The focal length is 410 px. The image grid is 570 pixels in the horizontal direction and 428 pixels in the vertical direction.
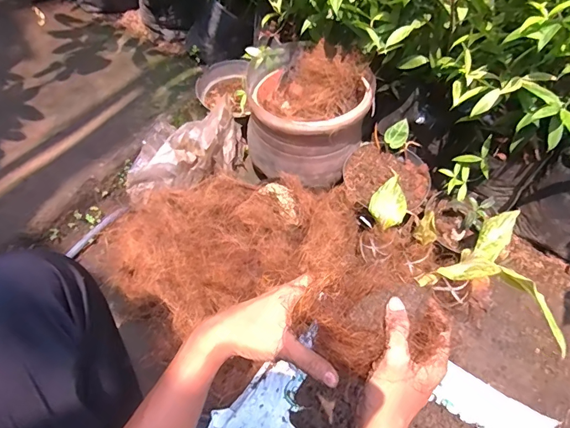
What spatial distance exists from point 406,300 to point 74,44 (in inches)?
44.91

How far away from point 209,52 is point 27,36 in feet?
1.644

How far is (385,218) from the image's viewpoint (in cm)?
72.2

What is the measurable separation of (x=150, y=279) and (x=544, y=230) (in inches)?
30.31

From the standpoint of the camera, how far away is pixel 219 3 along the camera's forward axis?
1028 millimetres

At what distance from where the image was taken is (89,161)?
0.934m

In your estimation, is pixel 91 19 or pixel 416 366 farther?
pixel 91 19

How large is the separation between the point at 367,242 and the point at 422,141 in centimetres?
25.4

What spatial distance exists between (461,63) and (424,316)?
459 millimetres

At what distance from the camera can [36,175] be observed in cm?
91.1

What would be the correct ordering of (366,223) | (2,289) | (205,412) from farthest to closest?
(366,223) > (205,412) > (2,289)

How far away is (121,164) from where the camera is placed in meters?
0.951

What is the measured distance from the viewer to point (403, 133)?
784 mm

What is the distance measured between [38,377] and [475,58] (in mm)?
746

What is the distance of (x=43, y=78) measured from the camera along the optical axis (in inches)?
41.55

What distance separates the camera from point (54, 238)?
888 millimetres

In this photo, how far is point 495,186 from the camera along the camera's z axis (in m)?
0.809

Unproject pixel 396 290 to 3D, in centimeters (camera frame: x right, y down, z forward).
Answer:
(11.6, 8.0, 42.9)

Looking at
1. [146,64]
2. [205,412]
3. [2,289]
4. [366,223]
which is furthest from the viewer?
[146,64]

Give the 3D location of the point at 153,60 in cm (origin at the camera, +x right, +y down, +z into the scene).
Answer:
(-34.7, -40.6, 109.5)

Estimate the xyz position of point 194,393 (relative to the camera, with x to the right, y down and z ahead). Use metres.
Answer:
(-0.083, 0.165, 0.385)

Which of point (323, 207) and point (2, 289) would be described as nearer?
point (2, 289)
